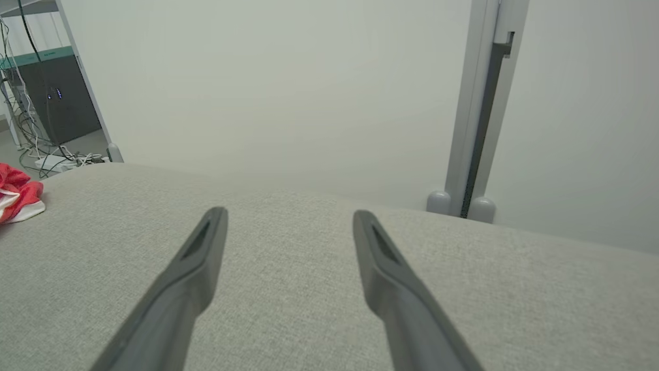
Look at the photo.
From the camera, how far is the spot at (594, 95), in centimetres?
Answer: 45.3
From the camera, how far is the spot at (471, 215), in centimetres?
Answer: 58.3
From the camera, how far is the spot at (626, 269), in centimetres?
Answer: 25.5
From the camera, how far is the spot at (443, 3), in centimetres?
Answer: 47.5
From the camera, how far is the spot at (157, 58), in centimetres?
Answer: 72.7
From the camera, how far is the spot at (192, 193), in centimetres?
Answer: 38.1
